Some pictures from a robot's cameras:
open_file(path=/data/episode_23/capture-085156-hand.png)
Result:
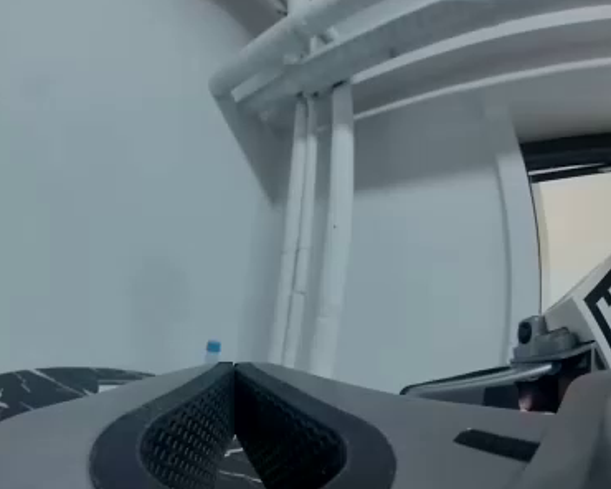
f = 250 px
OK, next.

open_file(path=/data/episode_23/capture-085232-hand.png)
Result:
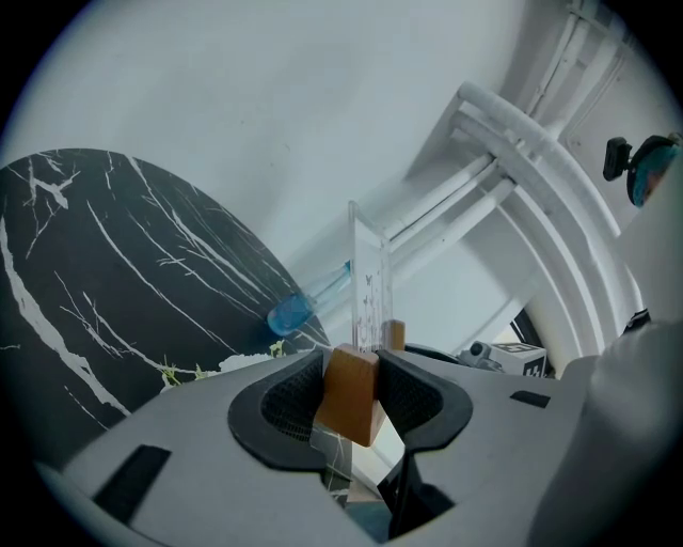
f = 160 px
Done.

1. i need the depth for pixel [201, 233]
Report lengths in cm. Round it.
Roughly 29 cm.
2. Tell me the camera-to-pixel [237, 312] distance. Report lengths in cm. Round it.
Roughly 27 cm.
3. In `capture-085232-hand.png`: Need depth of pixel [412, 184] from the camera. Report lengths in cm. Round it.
Roughly 95 cm.
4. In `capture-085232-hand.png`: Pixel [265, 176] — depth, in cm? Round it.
Roughly 47 cm.
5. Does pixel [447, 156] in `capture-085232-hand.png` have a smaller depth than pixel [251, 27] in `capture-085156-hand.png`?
Yes.
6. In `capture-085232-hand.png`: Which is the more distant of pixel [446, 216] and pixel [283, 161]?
Pixel [446, 216].
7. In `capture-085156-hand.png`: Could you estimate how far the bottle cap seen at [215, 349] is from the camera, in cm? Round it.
Roughly 48 cm.
